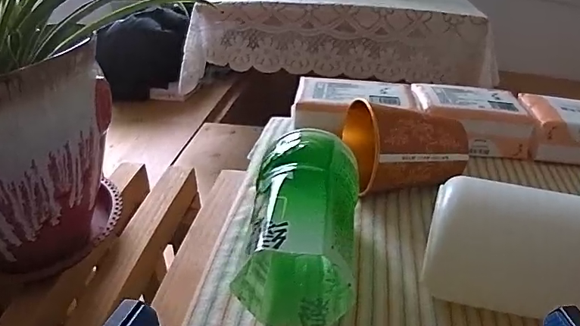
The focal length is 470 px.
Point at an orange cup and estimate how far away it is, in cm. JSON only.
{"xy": [404, 142], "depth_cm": 33.9}
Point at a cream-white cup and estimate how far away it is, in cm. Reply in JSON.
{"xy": [516, 249], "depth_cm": 22.8}
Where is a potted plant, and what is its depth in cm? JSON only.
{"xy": [9, 134], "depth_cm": 21.1}
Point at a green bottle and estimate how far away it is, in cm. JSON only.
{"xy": [300, 234], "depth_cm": 22.6}
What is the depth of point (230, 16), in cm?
107.2
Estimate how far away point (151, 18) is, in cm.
129.5
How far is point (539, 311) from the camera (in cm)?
23.6
